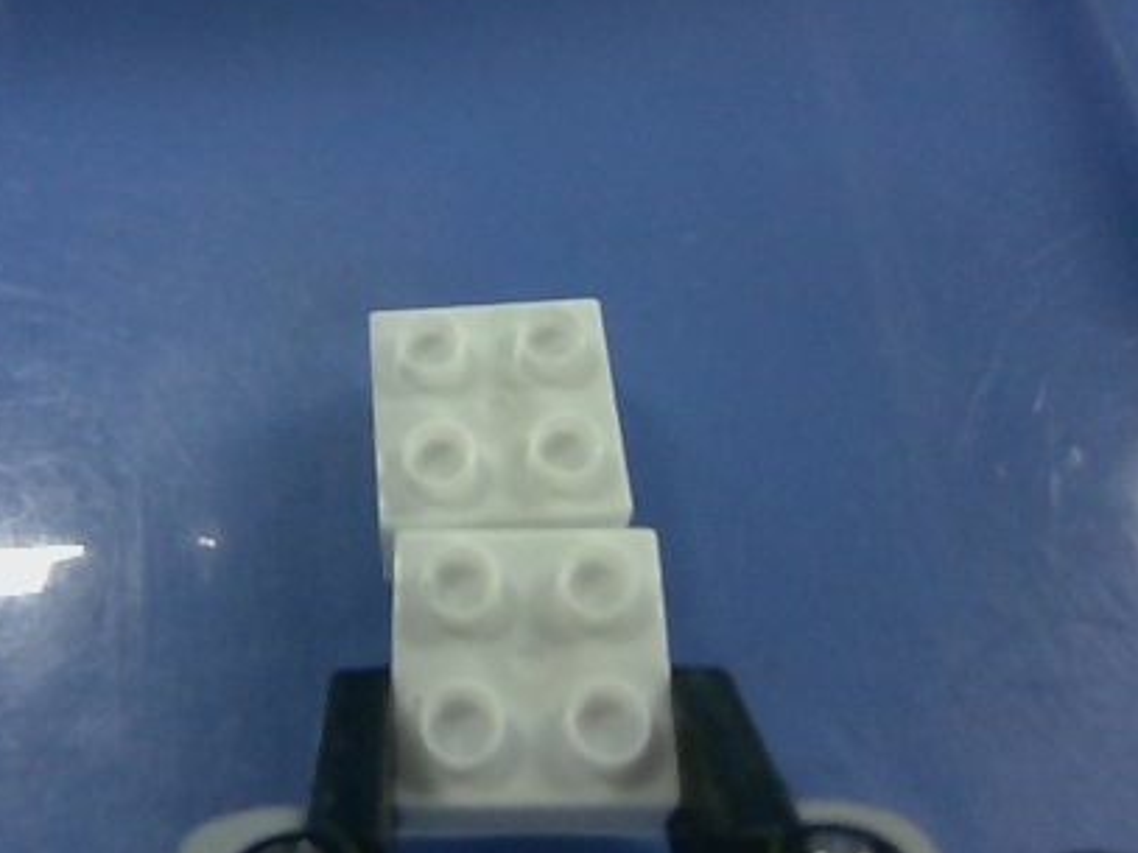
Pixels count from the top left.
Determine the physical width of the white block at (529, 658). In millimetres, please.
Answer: 31 millimeters
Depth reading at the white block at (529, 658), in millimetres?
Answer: 148 millimeters
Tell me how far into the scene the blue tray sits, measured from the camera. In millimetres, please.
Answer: 235 millimeters
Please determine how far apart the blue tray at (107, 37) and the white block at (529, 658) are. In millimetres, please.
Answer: 141 millimeters
